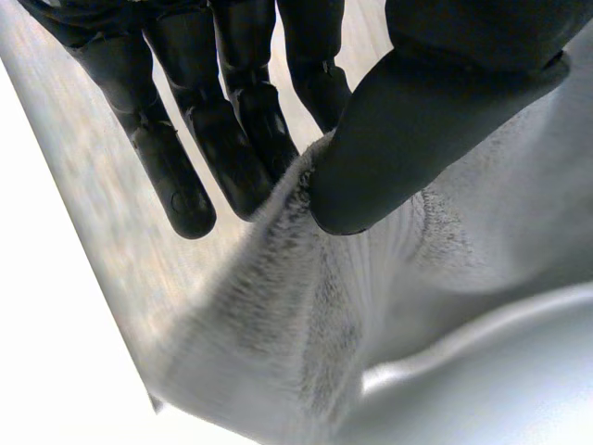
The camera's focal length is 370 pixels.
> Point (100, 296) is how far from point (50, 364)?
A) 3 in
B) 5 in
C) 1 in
B
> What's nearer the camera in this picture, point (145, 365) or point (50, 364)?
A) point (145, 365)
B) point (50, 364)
B
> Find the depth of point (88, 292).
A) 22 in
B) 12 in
A
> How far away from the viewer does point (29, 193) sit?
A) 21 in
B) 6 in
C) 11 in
A
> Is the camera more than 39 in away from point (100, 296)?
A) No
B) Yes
A
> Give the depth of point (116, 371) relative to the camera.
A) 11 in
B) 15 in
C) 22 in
C
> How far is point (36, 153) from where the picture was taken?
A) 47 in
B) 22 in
B
